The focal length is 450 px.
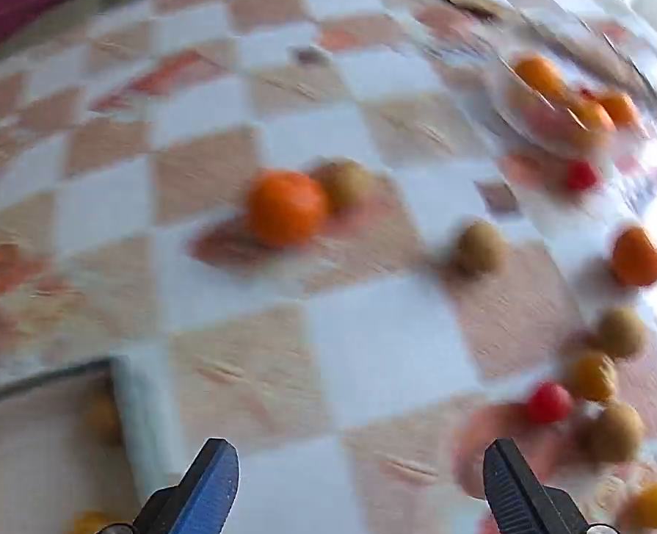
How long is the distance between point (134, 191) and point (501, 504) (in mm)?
243

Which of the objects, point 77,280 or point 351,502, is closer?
point 351,502

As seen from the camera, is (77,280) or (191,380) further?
(77,280)

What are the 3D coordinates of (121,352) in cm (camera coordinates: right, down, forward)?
(-9.9, 3.8, 19.7)

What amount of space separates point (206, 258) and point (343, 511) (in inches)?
5.34

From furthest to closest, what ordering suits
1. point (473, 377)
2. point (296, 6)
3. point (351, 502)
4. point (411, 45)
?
point (296, 6)
point (411, 45)
point (473, 377)
point (351, 502)

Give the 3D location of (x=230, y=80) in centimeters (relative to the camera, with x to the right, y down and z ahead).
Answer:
(-7.0, -13.4, 29.9)

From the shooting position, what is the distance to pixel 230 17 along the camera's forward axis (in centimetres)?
34.5

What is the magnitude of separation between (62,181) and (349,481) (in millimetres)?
251

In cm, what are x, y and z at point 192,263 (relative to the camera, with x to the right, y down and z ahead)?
(-6.8, -0.3, 22.1)

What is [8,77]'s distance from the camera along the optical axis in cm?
33.4

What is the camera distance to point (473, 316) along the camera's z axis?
0.660ft

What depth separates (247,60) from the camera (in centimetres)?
31.2

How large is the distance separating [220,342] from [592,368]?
0.17 meters

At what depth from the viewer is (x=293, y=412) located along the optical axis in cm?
18.1

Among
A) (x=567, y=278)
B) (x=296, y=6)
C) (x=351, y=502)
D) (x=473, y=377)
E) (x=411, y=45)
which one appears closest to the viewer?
(x=351, y=502)

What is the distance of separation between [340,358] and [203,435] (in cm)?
6.8

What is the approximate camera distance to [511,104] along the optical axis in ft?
0.82

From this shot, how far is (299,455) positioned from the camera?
172mm

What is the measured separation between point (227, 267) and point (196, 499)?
14.5cm

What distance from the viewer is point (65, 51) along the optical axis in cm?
34.0

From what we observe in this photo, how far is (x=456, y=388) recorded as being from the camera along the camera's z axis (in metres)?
0.18
